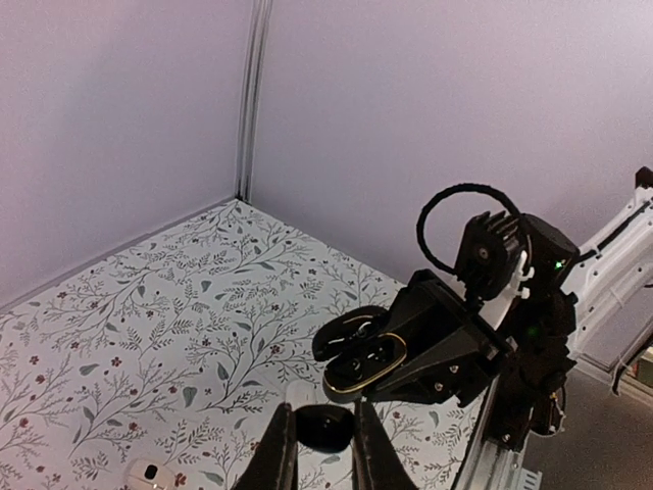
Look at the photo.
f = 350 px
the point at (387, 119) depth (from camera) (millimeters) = 653
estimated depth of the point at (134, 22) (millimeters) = 465
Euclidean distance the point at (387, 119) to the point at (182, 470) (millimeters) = 671
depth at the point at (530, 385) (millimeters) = 415
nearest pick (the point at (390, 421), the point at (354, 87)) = point at (390, 421)
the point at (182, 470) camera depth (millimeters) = 325
